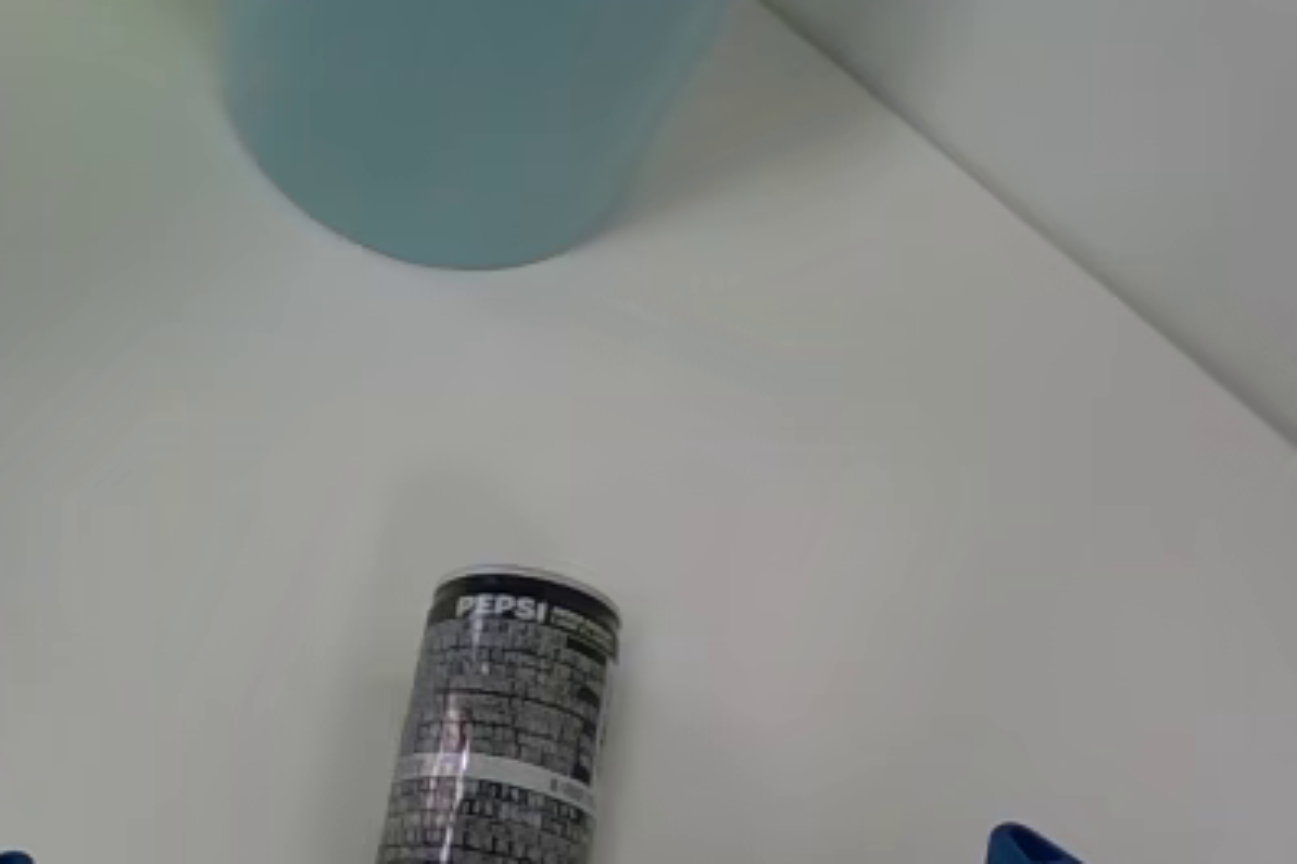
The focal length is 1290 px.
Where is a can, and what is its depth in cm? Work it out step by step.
Pixel: (483, 855)
Opposite edges: (395, 777), (595, 805)
Apparent size = √((595 - 395)² + (805 - 777)²) = 202 px
Physical size ≈ 4.9 cm
Distance from the camera = focal length · physical size / apparent size = 1290 · 4.9 / 202 = 31.3 cm
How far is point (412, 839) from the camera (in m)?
0.30
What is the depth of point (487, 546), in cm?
38.5
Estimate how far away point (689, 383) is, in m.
0.43
